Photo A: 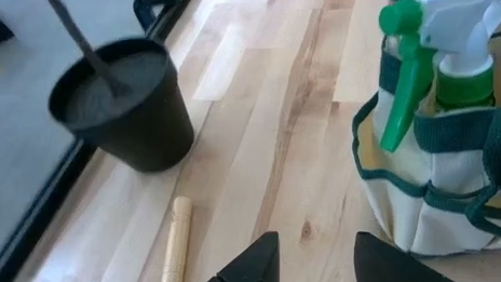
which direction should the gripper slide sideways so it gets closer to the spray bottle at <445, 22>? Right.
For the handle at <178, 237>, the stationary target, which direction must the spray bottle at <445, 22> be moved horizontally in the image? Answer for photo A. Left.
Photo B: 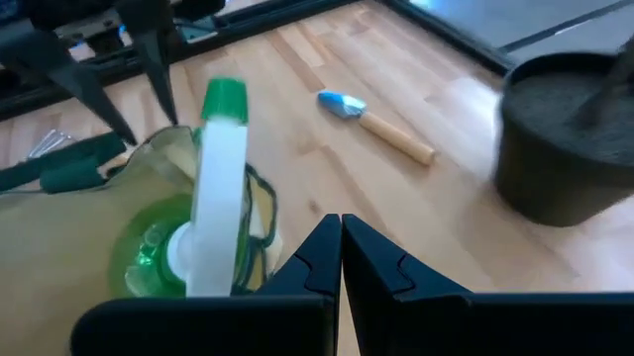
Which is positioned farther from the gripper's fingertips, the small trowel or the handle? The small trowel.
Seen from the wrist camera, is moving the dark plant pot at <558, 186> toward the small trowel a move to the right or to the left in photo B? Left.
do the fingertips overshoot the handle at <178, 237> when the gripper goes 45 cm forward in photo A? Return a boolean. True
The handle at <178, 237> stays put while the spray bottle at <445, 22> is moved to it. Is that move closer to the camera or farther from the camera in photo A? Farther.
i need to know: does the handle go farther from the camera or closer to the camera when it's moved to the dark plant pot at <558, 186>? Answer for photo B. Closer.
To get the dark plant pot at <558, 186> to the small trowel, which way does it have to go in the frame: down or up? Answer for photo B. Up.
